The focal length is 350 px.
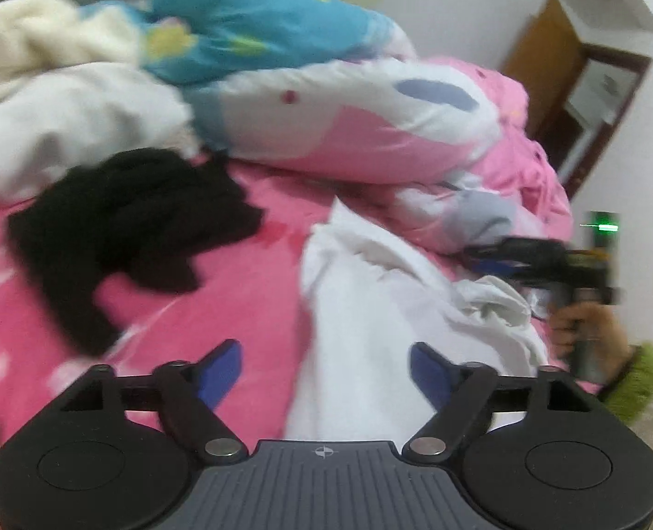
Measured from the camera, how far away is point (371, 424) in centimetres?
24.9

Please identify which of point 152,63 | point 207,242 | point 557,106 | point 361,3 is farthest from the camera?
point 557,106

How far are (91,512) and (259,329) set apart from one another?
26.1 centimetres

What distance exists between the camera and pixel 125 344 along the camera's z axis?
212 mm

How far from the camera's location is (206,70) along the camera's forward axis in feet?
1.399

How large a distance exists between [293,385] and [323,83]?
377 millimetres

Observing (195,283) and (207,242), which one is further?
(207,242)

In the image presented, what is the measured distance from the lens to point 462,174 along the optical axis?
1.999 feet

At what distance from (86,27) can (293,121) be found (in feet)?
1.030

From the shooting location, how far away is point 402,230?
1.965 ft

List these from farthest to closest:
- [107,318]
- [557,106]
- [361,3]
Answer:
[557,106] → [361,3] → [107,318]

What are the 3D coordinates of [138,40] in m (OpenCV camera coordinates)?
(-0.224, -0.268, 0.304)

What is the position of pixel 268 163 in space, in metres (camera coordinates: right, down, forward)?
(-0.091, -0.160, 0.526)

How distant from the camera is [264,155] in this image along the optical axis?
0.510 meters

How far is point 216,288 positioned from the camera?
308 millimetres

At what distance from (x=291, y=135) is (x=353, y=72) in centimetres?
12.8

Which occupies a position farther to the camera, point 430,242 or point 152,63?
point 430,242

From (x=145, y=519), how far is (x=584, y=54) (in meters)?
3.152

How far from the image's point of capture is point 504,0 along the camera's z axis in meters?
1.656

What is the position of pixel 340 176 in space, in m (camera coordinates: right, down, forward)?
(0.022, -0.145, 0.559)

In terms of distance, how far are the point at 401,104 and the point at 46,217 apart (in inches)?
18.16

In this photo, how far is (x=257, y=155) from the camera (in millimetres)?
511
